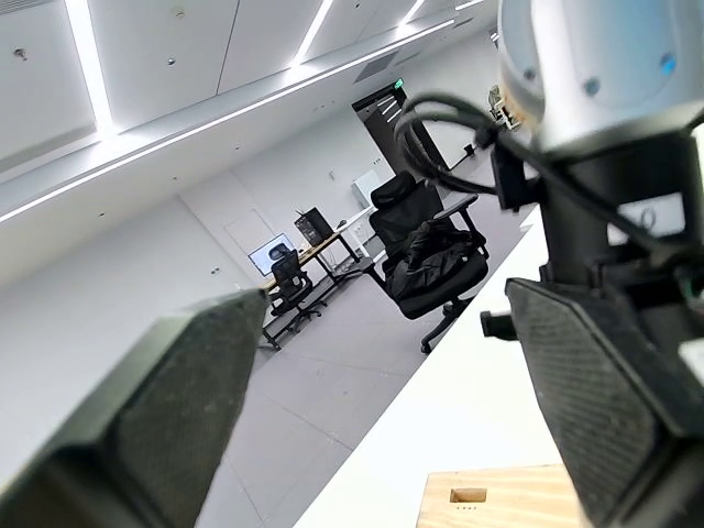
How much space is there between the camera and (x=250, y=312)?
0.271ft

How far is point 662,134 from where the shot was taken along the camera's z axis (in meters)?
0.112

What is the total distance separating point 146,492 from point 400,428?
16.45 inches

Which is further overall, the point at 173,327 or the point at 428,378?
the point at 428,378

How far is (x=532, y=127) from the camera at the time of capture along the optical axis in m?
0.139

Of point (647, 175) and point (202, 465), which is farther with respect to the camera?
point (647, 175)

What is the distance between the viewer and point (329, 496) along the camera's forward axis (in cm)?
40.0

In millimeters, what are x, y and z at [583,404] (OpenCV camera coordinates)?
(43, 24, 64)

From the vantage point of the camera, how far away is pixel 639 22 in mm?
104

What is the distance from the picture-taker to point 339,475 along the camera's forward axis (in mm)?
420

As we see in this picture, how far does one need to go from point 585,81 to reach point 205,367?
147 mm

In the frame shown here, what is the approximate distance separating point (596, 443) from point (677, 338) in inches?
3.19

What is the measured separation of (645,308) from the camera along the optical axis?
116 millimetres

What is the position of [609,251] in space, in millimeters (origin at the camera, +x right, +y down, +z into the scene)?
(95, -11, 126)

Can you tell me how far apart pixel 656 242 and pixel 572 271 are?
30mm

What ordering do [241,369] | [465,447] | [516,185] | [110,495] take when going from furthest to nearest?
[465,447] > [516,185] > [241,369] > [110,495]

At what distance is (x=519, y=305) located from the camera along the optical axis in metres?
0.089

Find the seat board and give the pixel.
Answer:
(496, 501)
